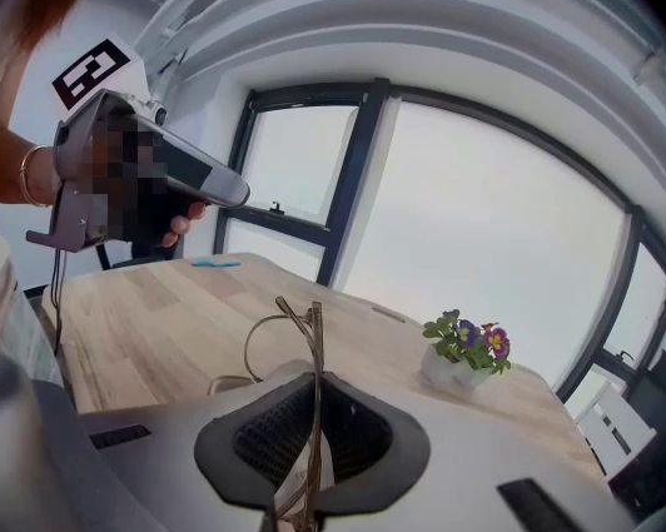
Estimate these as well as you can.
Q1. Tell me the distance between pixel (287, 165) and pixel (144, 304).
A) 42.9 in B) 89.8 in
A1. A) 42.9 in

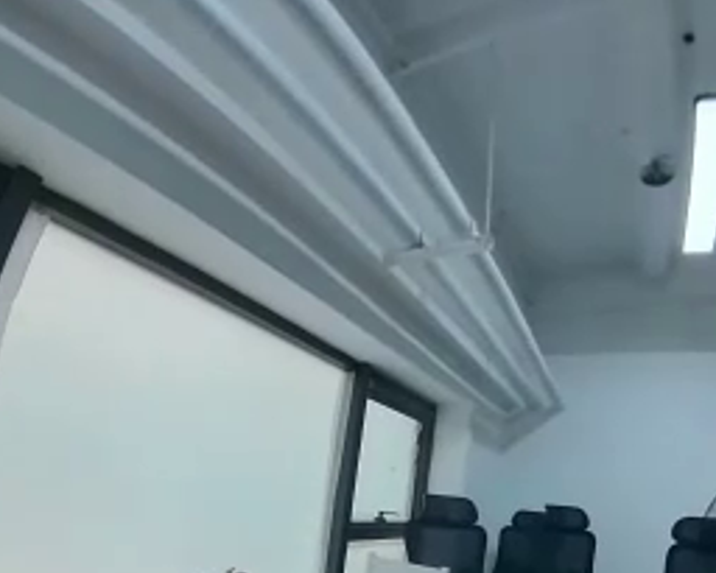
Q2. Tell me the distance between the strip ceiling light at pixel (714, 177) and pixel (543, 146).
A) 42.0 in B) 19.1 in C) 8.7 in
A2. A) 42.0 in

